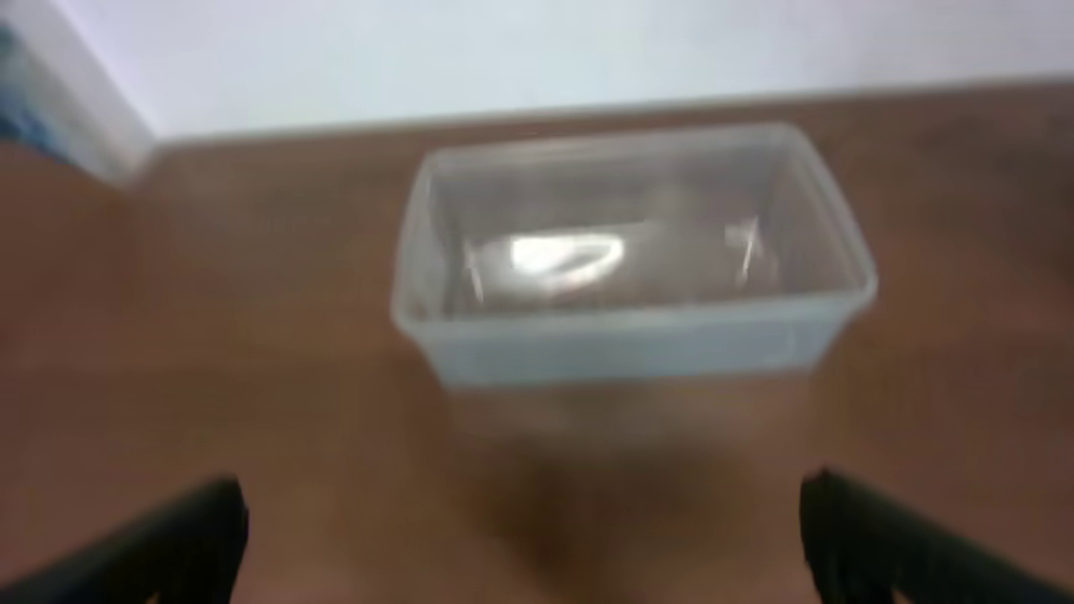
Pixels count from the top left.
Find the depth of the container. Use cm. Leave out the unit.

51

Can I get the width of the container (cm)? Leave out the unit.

21

